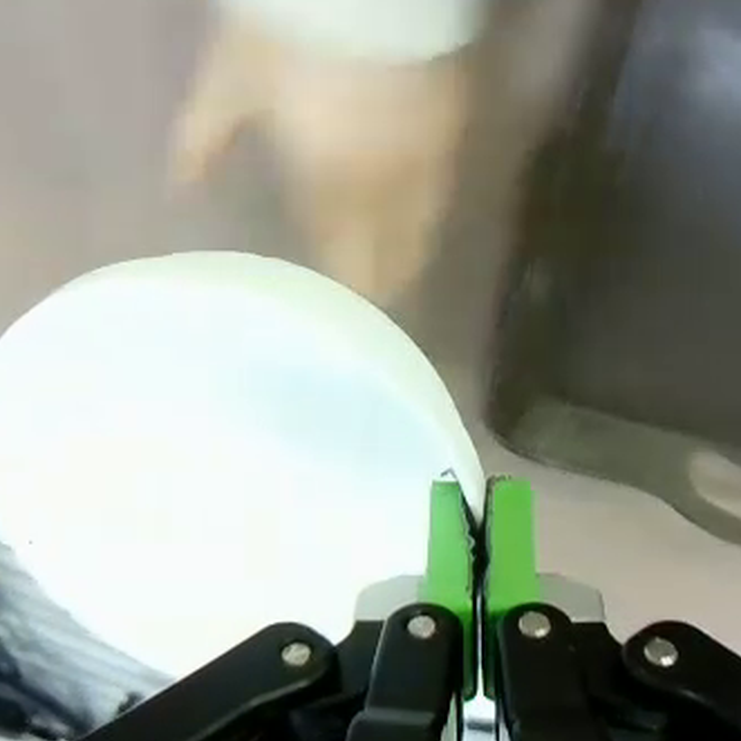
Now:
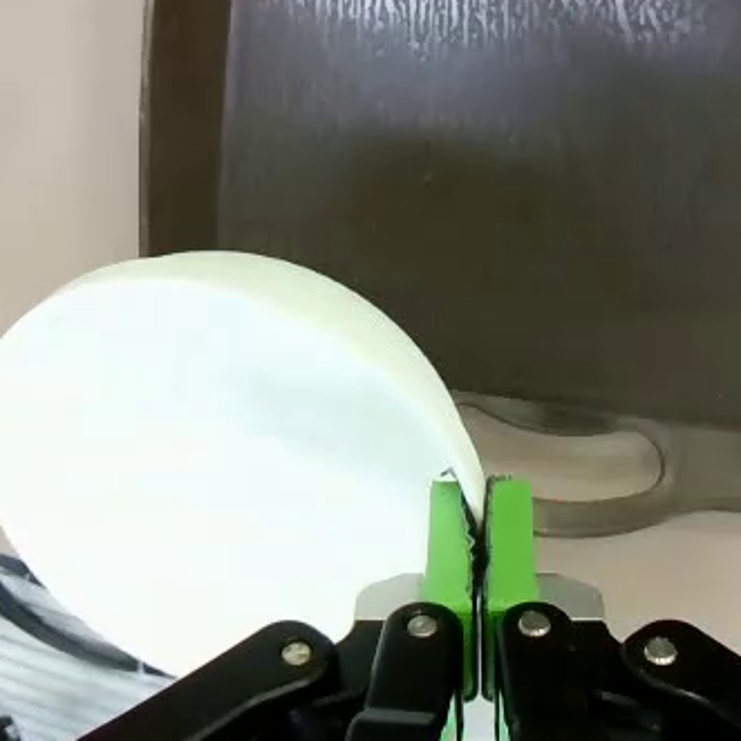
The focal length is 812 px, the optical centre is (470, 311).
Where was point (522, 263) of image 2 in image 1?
out of view
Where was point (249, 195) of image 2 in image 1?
[574, 275]
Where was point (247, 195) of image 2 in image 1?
[572, 275]
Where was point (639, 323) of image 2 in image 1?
out of view
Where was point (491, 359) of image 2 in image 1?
[734, 414]
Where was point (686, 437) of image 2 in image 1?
out of view
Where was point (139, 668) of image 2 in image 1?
hidden
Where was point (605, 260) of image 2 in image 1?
out of view
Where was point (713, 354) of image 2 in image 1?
out of view
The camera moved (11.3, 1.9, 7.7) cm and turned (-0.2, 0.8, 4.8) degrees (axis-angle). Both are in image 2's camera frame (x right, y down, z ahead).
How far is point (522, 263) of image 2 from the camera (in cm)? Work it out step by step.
In image 1: out of view, so can't triangulate
Estimated depth ≈ 27.1 cm
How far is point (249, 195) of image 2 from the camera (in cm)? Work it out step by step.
In image 1: (574, 275)
Lens distortion: small
With the camera's turn undone = (574, 275) rotated by (0.2, -0.8, -4.8) degrees = (559, 264)
Shift in x = 559 - 249 = 310 px
Pixels from centre = 559 - 470 = 89 px
Depth = (focal length * move right - pixels from centre * move ahead) / shift = (812 * 11.3 - 89 * 7.7) / 310 = (9175.6 - 685.3) / 310 = 8490.3 / 310 = 27.4 cm
